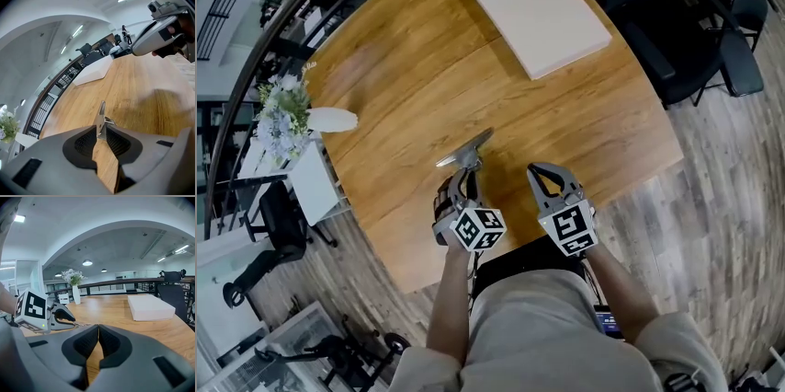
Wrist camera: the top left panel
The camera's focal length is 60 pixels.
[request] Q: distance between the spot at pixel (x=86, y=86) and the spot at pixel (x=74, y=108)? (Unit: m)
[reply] 0.165 m
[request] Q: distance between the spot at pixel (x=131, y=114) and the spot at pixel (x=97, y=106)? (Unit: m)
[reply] 0.126 m
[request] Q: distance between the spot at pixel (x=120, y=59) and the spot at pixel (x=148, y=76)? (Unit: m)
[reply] 0.296 m
